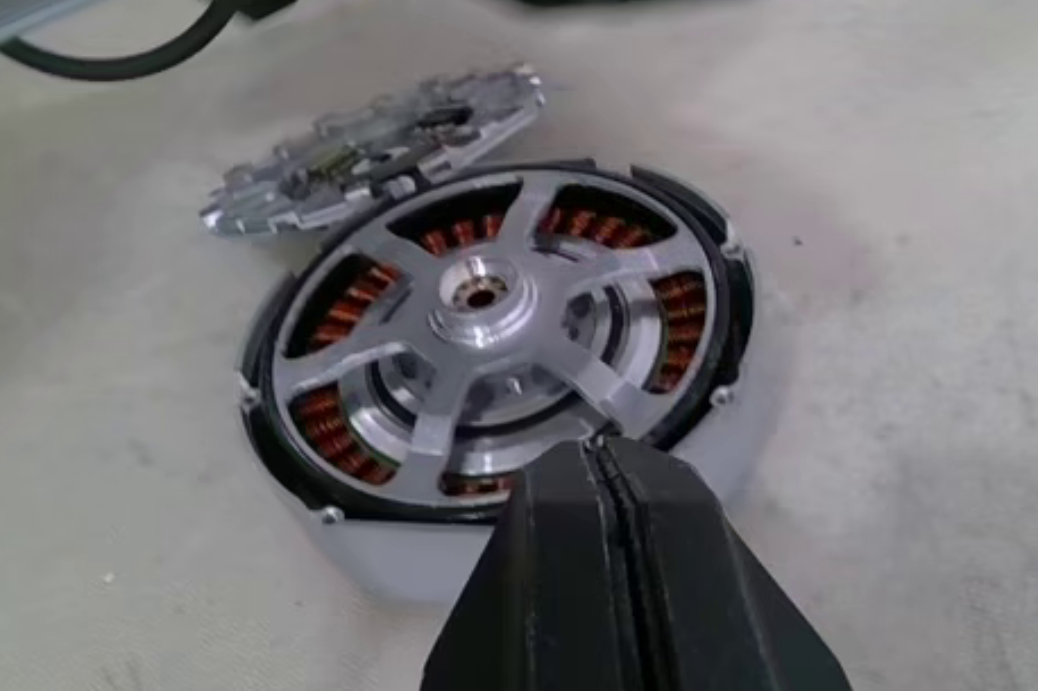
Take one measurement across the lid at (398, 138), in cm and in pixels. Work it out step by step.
Real span ≈ 8.1 cm
Edge pixels: (207, 225), (537, 76)
Span in pixels = √((537 − 207)² + (225 − 76)²) = 362 px
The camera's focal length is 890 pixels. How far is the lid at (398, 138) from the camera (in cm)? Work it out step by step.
Distance = focal length × real span ÷ span in pixels = 890 × 8.1 ÷ 362 = 19.9 cm
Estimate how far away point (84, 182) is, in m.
0.26
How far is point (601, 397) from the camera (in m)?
0.14
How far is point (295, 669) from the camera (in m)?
0.14
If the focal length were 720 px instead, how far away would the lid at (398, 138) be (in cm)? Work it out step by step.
Distance = focal length × real span ÷ span in pixels = 720 × 8.1 ÷ 362 = 16.1 cm
